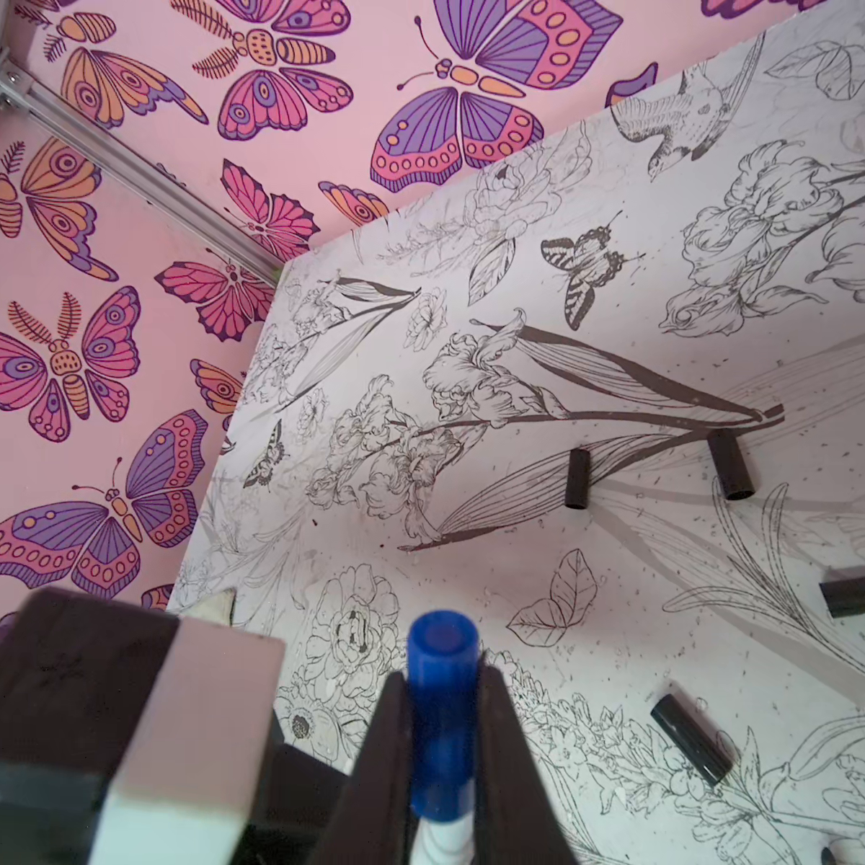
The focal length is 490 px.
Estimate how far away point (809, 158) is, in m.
0.292
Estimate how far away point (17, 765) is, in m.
0.068
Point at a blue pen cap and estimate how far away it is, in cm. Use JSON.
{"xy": [445, 644], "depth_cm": 8.3}
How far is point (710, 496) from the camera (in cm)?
26.2
